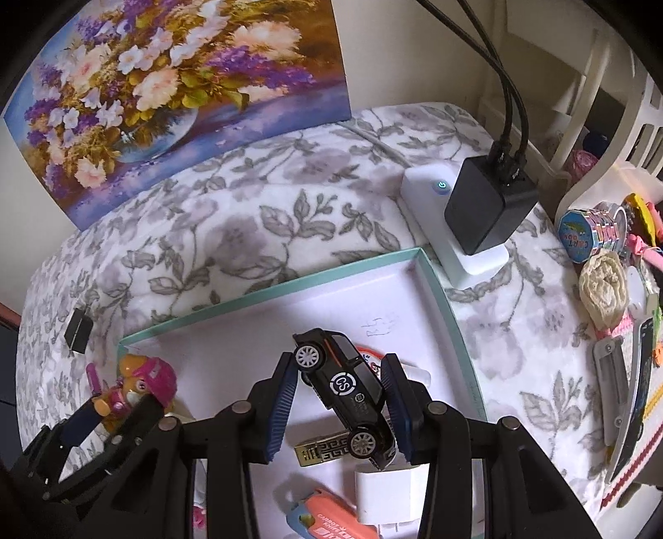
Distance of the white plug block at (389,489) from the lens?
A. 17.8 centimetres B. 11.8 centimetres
B. 11.8 centimetres
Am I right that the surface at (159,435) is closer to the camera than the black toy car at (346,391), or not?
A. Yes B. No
A. Yes
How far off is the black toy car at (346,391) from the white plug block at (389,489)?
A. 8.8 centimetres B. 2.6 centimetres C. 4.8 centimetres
A. 8.8 centimetres
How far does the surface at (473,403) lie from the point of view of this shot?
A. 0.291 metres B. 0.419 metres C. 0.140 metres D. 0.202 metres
C. 0.140 metres
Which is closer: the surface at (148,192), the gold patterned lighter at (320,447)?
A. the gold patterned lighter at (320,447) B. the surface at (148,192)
A. the gold patterned lighter at (320,447)
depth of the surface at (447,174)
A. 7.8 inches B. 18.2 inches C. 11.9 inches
A. 7.8 inches
